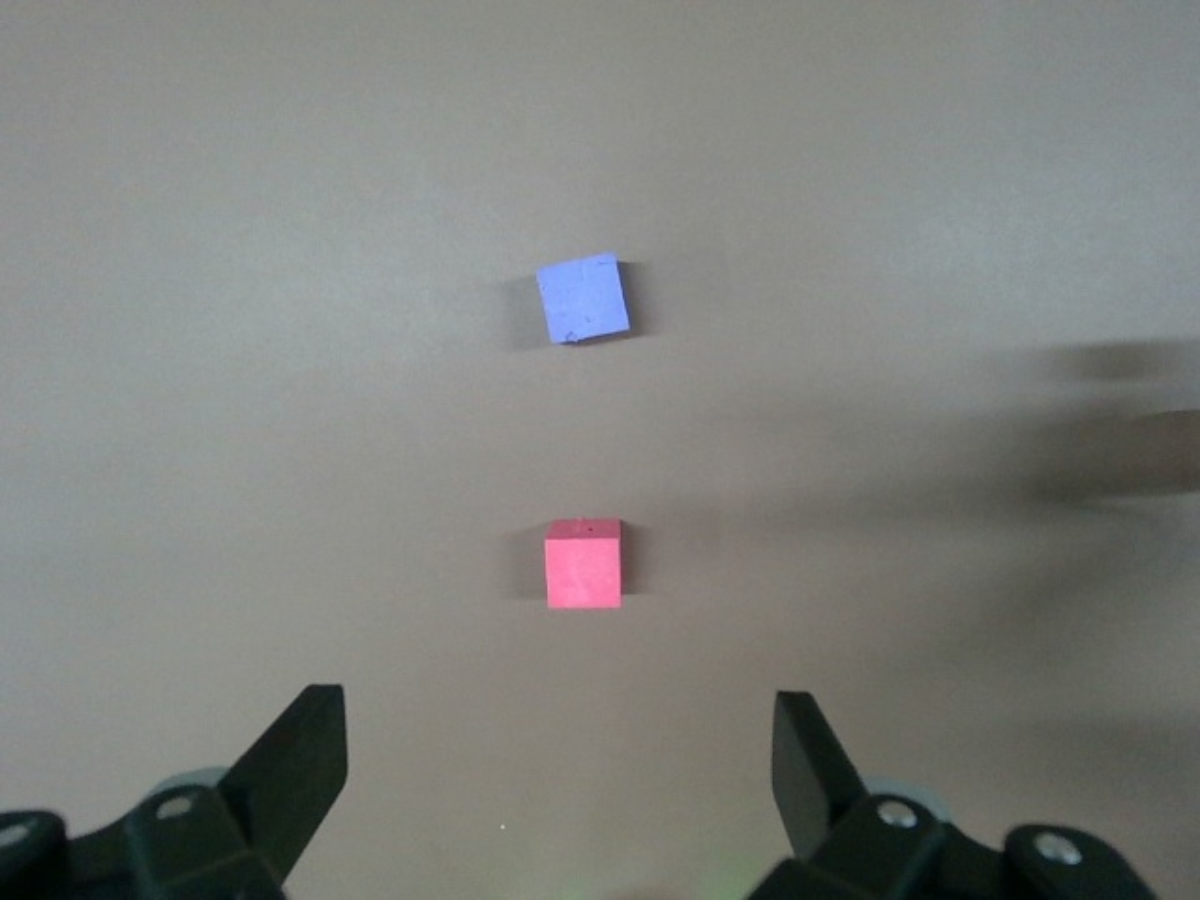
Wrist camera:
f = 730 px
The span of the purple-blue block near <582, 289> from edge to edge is 0.058m.
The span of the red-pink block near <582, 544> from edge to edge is 0.059m.
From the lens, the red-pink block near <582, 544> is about 0.587m away.
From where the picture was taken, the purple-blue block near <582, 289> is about 0.553m away.
